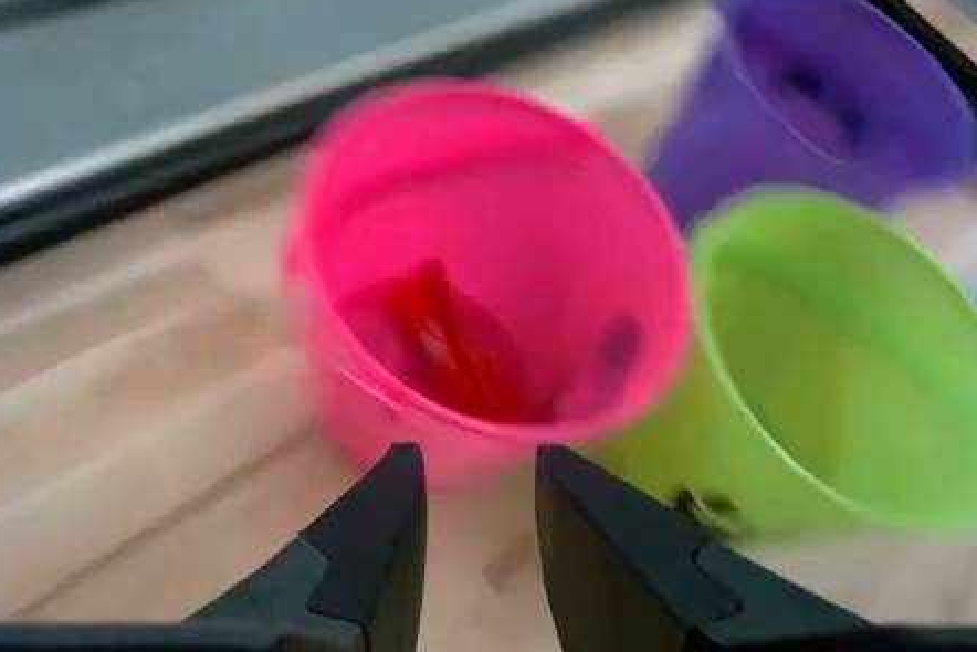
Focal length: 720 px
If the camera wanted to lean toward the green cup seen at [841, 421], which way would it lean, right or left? right
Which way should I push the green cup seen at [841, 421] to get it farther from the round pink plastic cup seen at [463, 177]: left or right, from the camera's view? right
